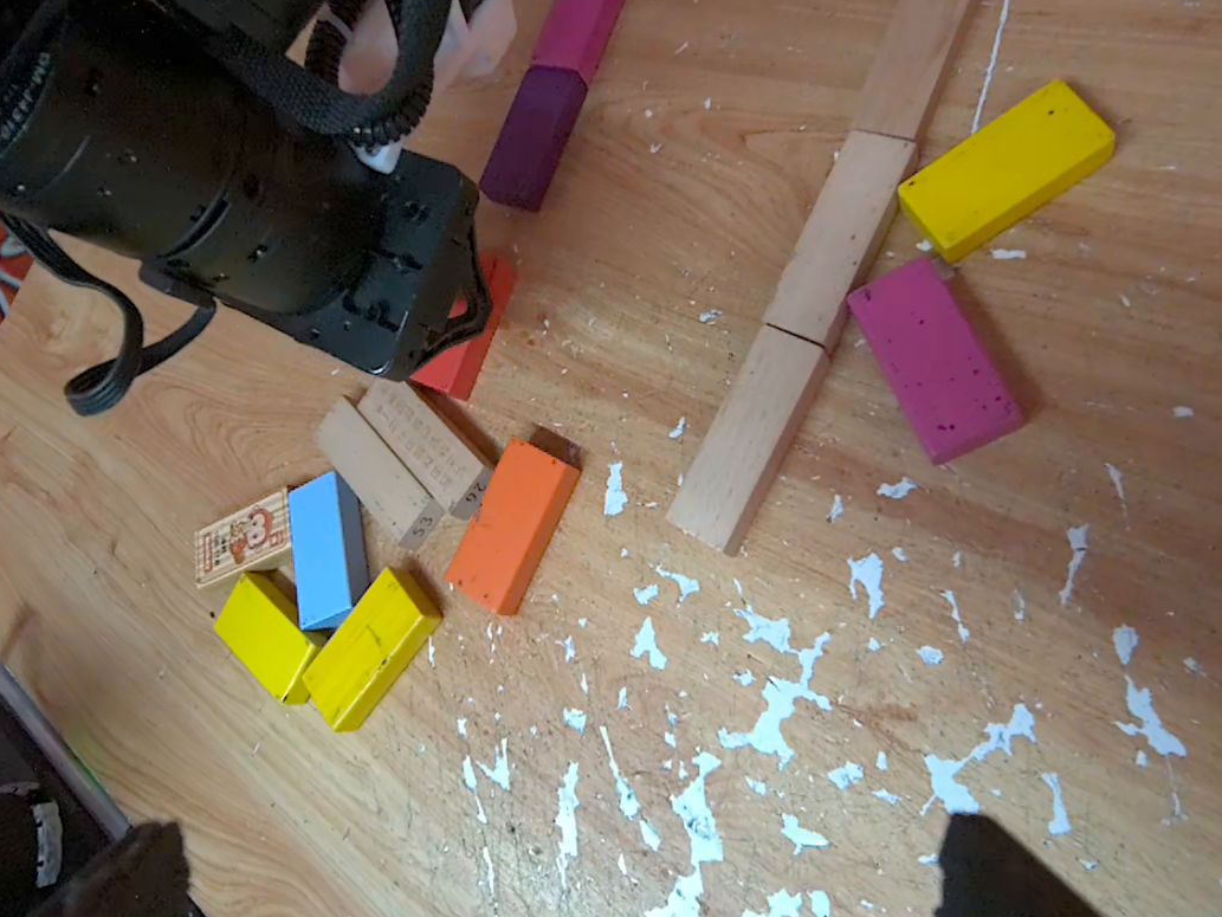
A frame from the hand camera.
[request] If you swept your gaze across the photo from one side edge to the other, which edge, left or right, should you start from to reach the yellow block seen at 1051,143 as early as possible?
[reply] Right.
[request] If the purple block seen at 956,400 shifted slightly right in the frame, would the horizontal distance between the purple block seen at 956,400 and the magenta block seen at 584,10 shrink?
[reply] No.
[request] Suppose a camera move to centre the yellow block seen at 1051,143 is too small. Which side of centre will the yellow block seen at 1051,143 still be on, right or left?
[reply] Right.
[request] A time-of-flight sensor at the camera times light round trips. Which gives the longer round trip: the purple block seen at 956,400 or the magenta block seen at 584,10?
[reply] The magenta block.
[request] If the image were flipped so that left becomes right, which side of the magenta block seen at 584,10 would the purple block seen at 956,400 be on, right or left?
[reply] Left.
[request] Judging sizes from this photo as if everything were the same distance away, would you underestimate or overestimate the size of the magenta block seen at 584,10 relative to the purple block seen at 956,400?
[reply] Underestimate.
